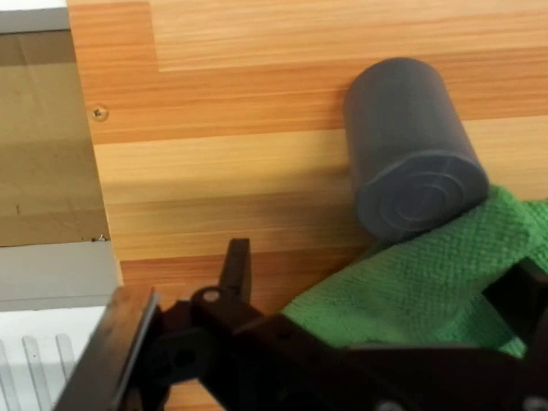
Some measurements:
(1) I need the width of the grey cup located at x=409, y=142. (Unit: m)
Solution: 0.043 meters.
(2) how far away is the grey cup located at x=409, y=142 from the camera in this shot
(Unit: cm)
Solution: 14.1 centimeters.
